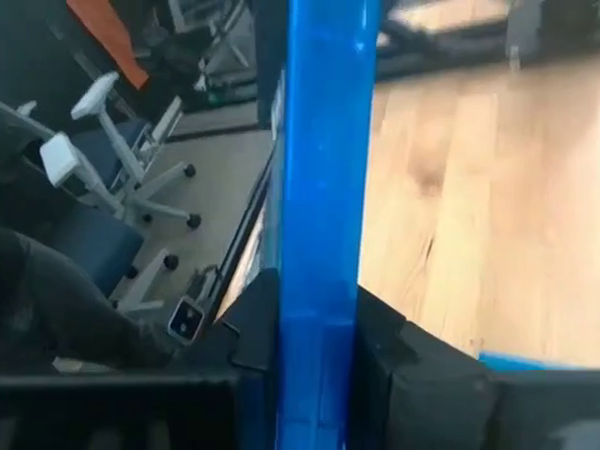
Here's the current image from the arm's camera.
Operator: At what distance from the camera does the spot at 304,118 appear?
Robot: 67 mm.
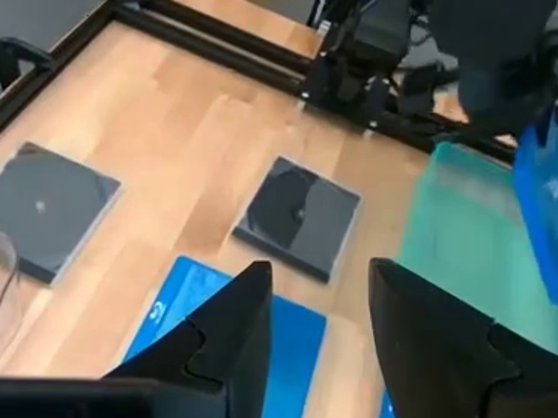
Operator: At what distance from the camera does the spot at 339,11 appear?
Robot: 894 mm.
